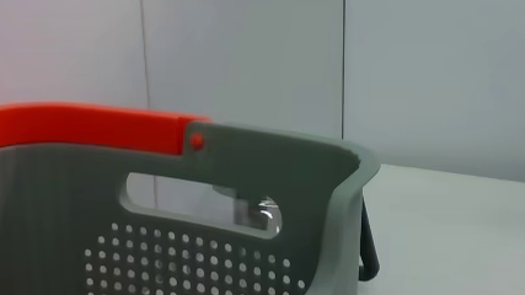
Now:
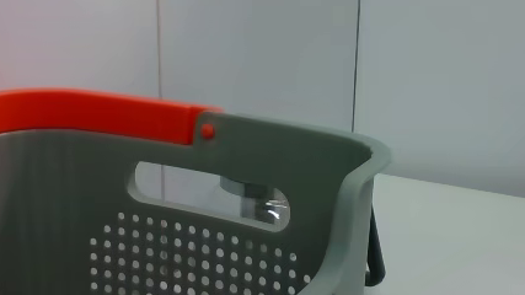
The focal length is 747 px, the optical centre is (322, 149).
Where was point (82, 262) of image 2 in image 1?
[78, 273]
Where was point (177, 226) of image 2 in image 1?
[171, 235]
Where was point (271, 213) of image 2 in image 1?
[264, 213]
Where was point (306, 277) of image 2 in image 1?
[300, 282]
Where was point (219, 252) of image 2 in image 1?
[213, 260]
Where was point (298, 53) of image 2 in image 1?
[285, 47]
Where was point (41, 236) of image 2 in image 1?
[35, 250]
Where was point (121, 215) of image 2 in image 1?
[114, 226]
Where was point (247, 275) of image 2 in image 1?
[242, 282]
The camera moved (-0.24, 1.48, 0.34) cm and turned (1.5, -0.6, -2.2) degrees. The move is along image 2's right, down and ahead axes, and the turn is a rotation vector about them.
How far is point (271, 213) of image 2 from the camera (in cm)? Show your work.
In image 1: (264, 213)
Lens distortion: small
Without the rotation = (264, 213) rotated by (-1.5, 0.6, 2.2) degrees = (269, 231)
Disparity in y = 231 - 213 = 18 px
Pixels from centre = 231 - 149 = 82 px
Depth = (focal length · move down - pixels from centre · move ahead) / disparity = (747 · 1.48 - 82 · 0.34) / 18 = (1105.56 - 27.88) / 18 = 1077.68 / 18 = 59.9 cm
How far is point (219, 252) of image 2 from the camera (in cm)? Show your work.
In image 1: (213, 260)
Lens distortion: small
Without the rotation = (213, 260) rotated by (-1.5, 0.6, 2.2) degrees = (216, 276)
Disparity in y = 276 - 252 = 24 px
Pixels from centre = 276 - 149 = 127 px
Depth = (focal length · move down - pixels from centre · move ahead) / disparity = (747 · 1.48 - 127 · 0.34) / 24 = (1105.56 - 43.18) / 24 = 1062.38 / 24 = 44.3 cm
